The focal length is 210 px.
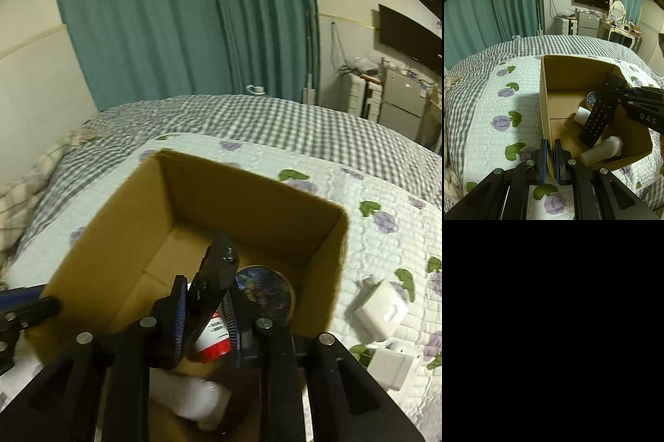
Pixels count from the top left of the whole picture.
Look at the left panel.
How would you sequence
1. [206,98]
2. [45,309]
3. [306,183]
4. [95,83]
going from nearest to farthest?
[45,309]
[306,183]
[206,98]
[95,83]

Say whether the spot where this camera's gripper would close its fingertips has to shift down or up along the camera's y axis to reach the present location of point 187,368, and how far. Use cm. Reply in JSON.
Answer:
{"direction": "down", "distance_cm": 10.3}

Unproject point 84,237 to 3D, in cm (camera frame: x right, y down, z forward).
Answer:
(-11.2, 1.4, 14.7)

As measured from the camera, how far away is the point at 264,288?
19.2 cm

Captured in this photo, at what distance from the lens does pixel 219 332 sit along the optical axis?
0.154m

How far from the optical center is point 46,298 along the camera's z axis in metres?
0.112

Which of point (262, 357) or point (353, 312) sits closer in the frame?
point (262, 357)

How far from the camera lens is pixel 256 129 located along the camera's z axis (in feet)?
1.340

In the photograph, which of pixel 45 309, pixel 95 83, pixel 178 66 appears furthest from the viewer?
pixel 178 66

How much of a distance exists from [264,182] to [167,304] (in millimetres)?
118

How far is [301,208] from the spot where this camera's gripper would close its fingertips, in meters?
0.097

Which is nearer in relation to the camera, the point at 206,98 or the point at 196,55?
the point at 206,98

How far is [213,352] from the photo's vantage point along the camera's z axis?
151mm

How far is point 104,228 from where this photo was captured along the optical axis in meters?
0.165

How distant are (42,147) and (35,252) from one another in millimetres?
598

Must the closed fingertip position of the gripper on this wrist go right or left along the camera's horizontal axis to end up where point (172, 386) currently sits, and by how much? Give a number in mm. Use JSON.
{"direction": "left", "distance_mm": 29}

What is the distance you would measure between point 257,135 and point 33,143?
75.8 centimetres

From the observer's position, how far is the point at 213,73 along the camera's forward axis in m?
1.545

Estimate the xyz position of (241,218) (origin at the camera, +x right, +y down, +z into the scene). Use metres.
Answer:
(0.020, -0.003, 0.211)

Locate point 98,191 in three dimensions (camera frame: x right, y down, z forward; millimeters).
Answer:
(-211, -53, 315)

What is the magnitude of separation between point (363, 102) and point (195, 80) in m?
1.331

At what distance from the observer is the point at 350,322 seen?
0.572 feet

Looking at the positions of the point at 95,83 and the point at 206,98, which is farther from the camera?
the point at 95,83

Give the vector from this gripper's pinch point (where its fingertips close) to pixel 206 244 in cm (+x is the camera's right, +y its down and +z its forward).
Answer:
(-0.8, -1.2, 12.3)

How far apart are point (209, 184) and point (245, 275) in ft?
0.313

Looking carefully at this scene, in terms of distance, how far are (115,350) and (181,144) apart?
385 mm

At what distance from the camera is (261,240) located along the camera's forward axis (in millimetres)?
220
